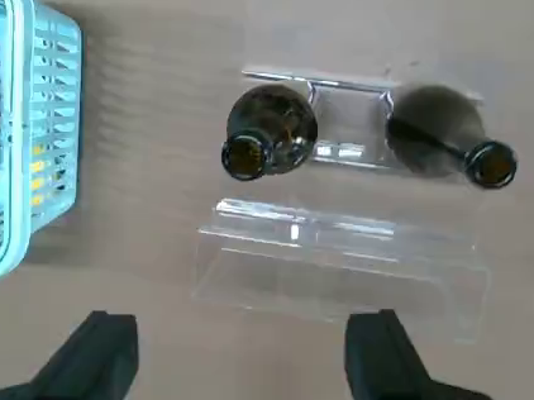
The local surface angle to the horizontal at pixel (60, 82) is 84°.
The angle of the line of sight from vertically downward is 14°.
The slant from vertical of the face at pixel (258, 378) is 90°.
